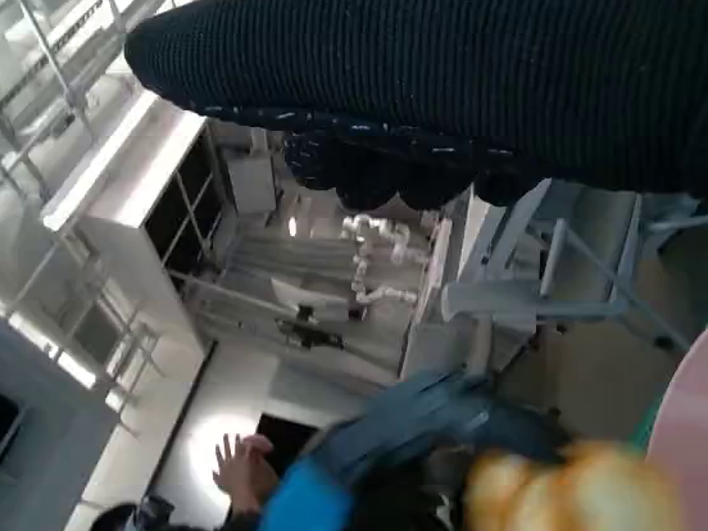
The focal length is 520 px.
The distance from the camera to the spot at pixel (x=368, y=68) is 0.086m.
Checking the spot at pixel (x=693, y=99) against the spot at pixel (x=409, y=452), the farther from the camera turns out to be the spot at pixel (x=409, y=452).
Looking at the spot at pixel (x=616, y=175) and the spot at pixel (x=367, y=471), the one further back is the spot at pixel (x=367, y=471).
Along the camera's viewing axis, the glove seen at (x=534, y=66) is 0.082m out.
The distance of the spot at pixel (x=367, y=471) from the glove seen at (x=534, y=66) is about 0.151m.
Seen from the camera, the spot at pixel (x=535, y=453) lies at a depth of 0.169m.
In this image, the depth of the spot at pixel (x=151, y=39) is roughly 0.093m.
